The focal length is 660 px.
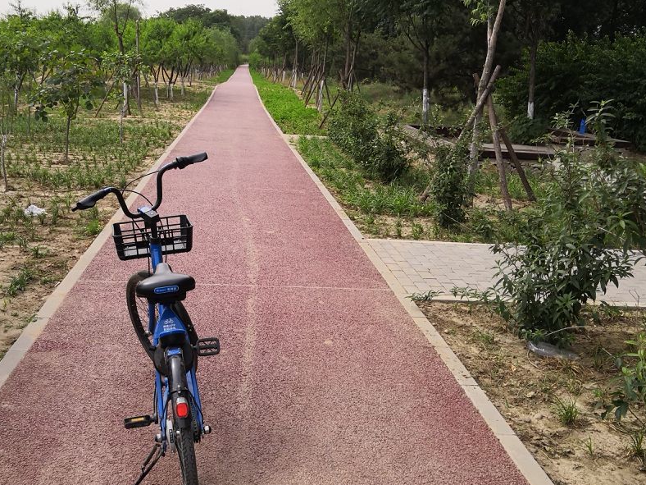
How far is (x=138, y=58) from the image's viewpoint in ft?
57.7

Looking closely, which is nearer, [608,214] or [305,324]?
[608,214]

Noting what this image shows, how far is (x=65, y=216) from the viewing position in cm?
800

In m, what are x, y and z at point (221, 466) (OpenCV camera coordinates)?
(-0.51, 1.12, 3.24)

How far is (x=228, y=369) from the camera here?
4.32m

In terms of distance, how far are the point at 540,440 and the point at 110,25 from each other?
31356mm

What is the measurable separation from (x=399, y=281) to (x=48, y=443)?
12.4 ft

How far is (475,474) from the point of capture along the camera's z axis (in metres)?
3.37

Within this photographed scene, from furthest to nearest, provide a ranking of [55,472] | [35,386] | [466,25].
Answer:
[466,25] > [35,386] > [55,472]

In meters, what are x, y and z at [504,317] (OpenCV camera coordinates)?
(1.38, 0.57, 5.15)

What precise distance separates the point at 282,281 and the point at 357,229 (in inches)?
91.6

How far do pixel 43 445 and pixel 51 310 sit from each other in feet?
6.22

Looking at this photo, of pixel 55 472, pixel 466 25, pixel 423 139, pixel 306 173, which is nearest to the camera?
pixel 55 472

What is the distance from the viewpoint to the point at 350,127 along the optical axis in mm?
13912

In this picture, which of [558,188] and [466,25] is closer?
[558,188]

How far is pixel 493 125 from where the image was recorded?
8.45 meters

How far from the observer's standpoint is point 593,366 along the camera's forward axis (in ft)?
15.6

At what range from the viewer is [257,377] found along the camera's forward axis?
13.9 ft

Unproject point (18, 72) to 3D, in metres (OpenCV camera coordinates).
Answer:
(-6.60, -3.68, 13.76)

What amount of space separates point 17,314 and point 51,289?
0.64 meters

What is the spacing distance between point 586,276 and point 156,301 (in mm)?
3052

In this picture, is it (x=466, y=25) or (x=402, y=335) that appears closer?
(x=402, y=335)

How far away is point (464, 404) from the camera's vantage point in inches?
161
